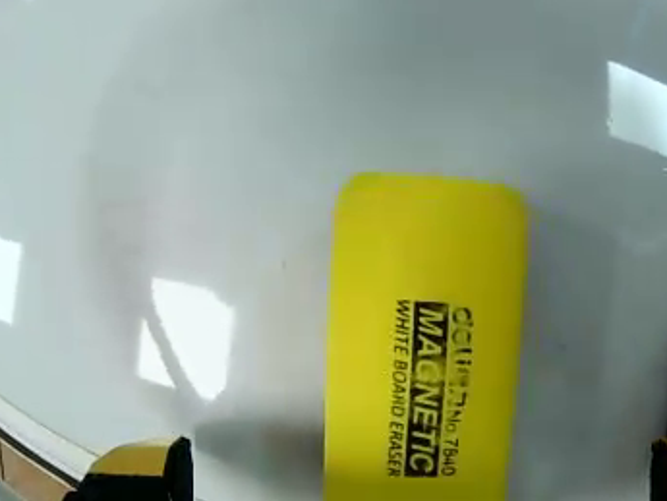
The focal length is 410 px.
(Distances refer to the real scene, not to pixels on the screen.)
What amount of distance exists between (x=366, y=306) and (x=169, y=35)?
14.4 centimetres

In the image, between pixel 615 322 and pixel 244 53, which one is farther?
pixel 244 53

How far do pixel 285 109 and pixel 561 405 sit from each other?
0.454ft

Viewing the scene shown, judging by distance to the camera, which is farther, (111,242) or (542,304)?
(111,242)

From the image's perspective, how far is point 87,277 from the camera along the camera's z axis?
0.457 ft

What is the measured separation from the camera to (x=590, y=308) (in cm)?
11.5

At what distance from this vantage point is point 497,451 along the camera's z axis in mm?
89

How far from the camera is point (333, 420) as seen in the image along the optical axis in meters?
0.096

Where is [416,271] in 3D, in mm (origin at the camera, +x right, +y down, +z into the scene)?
(20, 5, 97)

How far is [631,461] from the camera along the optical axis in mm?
105

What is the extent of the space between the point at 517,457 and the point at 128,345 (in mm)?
141

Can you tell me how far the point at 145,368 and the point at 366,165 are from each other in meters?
0.104

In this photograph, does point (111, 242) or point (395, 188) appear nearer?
point (395, 188)

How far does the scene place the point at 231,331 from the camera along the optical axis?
0.129 metres

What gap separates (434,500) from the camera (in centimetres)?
8.9

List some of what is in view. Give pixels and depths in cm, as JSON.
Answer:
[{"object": "yellow eraser", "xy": [430, 366], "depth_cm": 9.4}]

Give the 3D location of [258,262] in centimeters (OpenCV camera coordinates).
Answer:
(-2.5, 0.4, 13.1)

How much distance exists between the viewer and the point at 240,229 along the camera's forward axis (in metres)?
0.133
